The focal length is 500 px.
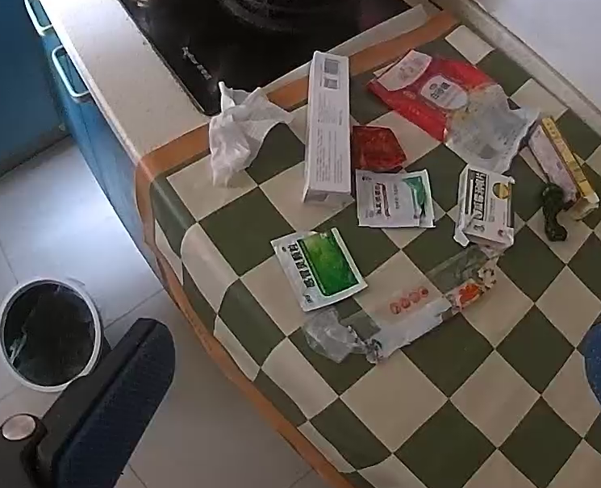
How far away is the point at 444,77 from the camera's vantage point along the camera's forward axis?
0.647m

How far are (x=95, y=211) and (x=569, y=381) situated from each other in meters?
1.194

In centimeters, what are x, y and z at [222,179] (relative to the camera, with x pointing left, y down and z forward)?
(8.6, -6.8, 52.6)

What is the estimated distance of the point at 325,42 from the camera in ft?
2.119

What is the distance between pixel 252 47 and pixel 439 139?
11.03 inches

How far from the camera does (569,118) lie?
0.642m

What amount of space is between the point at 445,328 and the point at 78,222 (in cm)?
108.1

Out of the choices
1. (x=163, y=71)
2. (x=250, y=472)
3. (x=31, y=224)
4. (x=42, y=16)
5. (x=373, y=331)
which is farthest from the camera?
(x=31, y=224)

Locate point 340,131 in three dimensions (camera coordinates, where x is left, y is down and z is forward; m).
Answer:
(-0.044, -0.128, 0.549)

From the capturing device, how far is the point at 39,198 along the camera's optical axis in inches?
49.75

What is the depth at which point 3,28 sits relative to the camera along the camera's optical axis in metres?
0.900

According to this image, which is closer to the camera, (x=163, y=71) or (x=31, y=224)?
(x=163, y=71)

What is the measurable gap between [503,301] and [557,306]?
0.074 meters

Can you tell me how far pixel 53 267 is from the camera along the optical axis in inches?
46.86

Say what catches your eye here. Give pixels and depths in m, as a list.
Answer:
- long white box (326, 125): 0.549 m
- green sachet (319, 269): 0.506 m
- red pack (430, 99): 0.625 m
- round bin (48, 336): 1.001 m
- green checked cloth (536, 402): 0.469 m
- crumpled white tissue (239, 131): 0.520 m

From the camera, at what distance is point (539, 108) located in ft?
2.117

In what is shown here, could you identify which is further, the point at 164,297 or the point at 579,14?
the point at 164,297

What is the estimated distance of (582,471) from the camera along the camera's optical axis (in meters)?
0.436
